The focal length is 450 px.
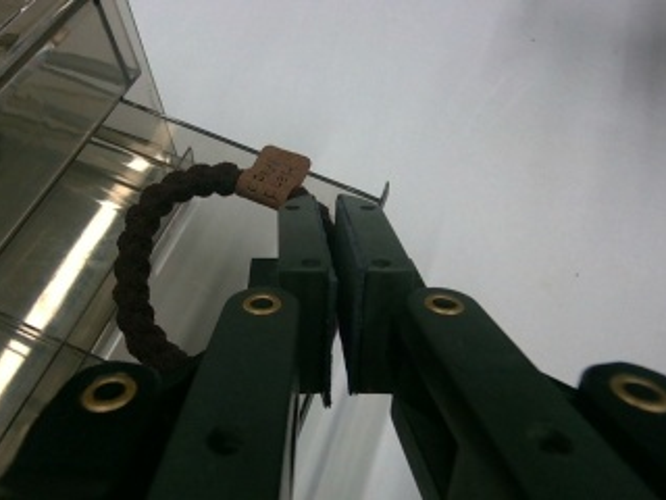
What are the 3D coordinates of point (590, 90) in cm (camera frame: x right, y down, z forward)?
(13.6, -8.5, 25.2)

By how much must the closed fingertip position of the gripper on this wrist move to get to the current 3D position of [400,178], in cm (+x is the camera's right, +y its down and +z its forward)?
(3.1, -3.6, 10.3)

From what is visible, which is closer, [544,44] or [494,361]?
[494,361]

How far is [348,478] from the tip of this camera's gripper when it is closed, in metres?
0.084

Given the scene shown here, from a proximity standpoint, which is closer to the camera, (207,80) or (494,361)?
(494,361)

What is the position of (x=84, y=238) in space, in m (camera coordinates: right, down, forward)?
(-0.079, -0.004, 0.137)

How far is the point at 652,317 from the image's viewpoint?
0.624ft

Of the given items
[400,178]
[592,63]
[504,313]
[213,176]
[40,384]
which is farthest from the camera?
[592,63]

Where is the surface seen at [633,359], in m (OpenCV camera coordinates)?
(0.114, 0.042, 0.181)

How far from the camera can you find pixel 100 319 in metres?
0.159

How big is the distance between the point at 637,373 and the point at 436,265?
0.422 ft

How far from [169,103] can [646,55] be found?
26.6 centimetres

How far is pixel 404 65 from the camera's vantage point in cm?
25.3

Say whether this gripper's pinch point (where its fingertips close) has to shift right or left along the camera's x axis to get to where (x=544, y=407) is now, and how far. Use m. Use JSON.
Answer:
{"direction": "right", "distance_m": 0.025}

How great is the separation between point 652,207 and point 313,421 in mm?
180

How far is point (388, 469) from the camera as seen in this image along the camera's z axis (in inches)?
6.07

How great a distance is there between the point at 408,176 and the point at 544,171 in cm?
6.5

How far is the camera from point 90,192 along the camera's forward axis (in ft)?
0.434

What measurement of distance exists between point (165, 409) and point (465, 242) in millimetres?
163

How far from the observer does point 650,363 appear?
180 millimetres

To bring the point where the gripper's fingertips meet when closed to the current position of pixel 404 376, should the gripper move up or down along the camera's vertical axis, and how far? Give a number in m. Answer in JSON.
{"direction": "down", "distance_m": 0.019}

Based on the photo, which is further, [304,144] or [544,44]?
[544,44]

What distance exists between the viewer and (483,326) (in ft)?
0.236

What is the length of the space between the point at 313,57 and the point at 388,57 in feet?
0.138

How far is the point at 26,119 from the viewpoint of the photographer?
99 millimetres

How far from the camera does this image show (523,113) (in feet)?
0.788

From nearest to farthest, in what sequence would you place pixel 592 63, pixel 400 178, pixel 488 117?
1. pixel 400 178
2. pixel 488 117
3. pixel 592 63
